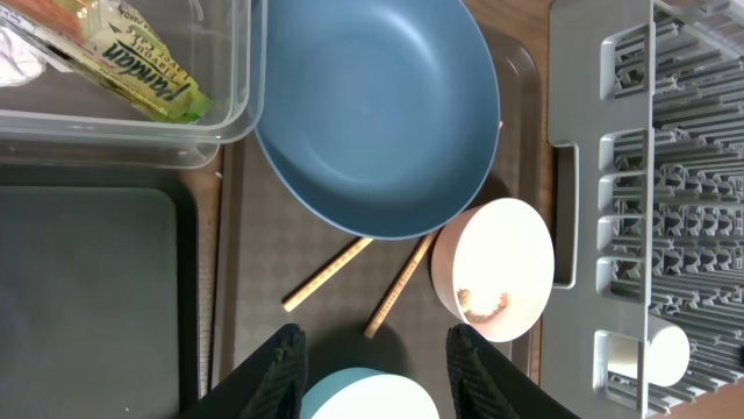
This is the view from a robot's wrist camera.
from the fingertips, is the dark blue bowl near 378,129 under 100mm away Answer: No.
